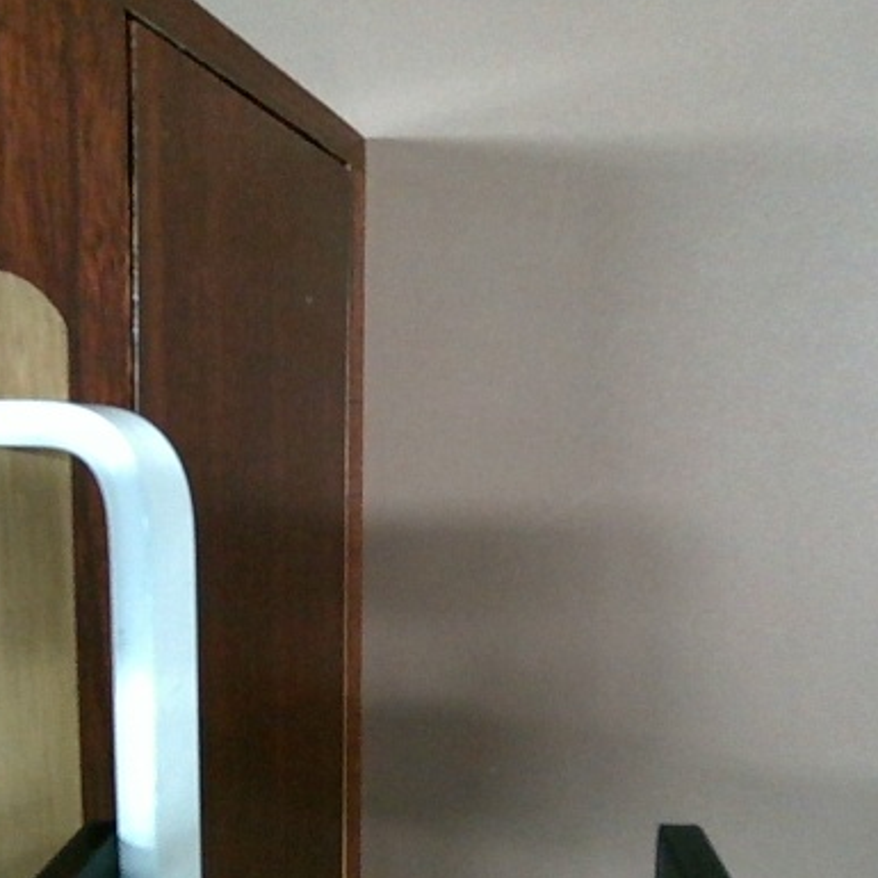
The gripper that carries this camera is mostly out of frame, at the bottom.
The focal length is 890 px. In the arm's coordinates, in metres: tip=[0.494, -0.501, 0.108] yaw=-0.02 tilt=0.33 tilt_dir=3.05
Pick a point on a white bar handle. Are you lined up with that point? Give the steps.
White bar handle: at (156, 733)
Where the gripper would land: (545, 708)
Gap right in the picture ≈ -0.023 m
Gap up in the picture ≈ 0.036 m, ignoring height (the point only appears below the landing spot because of the viewpoint)
Picture right, in the arm's axes = (cos(yaw), sin(yaw)) = (cos(-0.02), sin(-0.02)) = (1.000, -0.020)
Picture up, in the arm's axes = (-sin(yaw), cos(yaw)) = (0.020, 1.000)
Move = gap right × picture right + gap up × picture up = -0.023 × (1.000, -0.020) + 0.036 × (0.020, 1.000) = (-0.022, 0.036) m
New position = tip + move = (0.494, -0.501) + (-0.022, 0.036) = (0.472, -0.465) m
Distance to move = √((-0.022)² + 0.036²) = 0.042 m
Lined up (within 0.02 m)? 0.042 ≥ 0.02, so no
